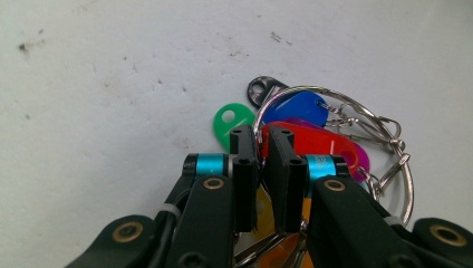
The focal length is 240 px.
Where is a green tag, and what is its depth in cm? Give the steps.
Position in the image: (233, 115)
Opposite edges: (217, 138), (244, 106)
Span in the image = sqrt((244 - 217)**2 + (138 - 106)**2) = 42 px
Physical span ~ 2.3 cm
Depth = focal length * physical span / span in the image = 240 * 2.3 / 42 = 13.1 cm
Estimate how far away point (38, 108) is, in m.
0.116
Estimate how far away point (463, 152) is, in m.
0.148
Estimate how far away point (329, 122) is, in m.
0.137
